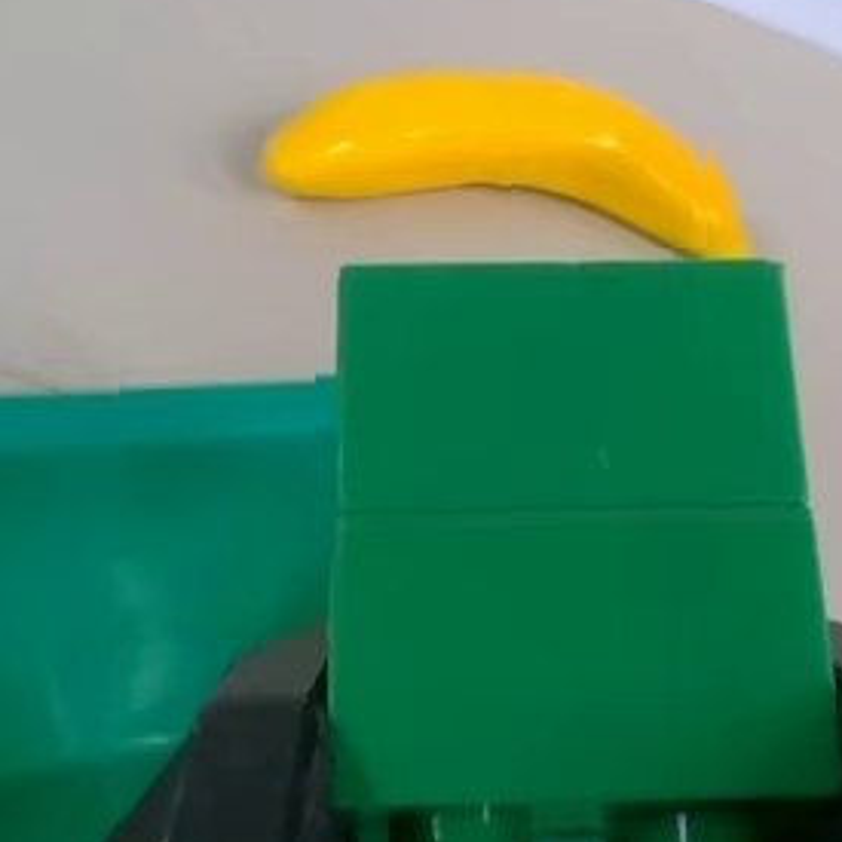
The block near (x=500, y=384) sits 8.6 cm from the camera.
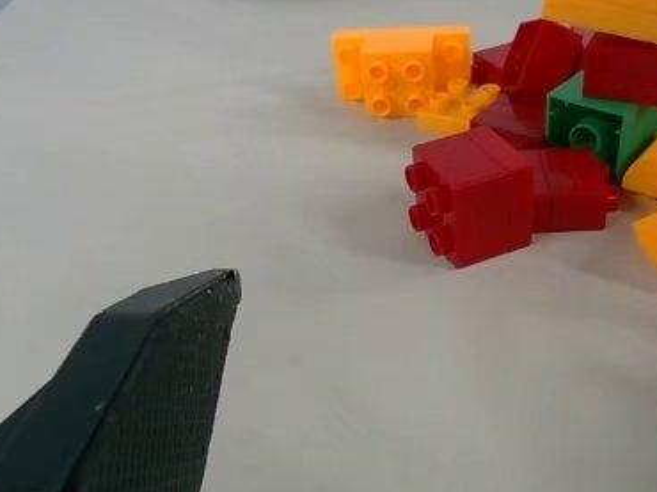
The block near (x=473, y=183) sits 21.3 cm from the camera.
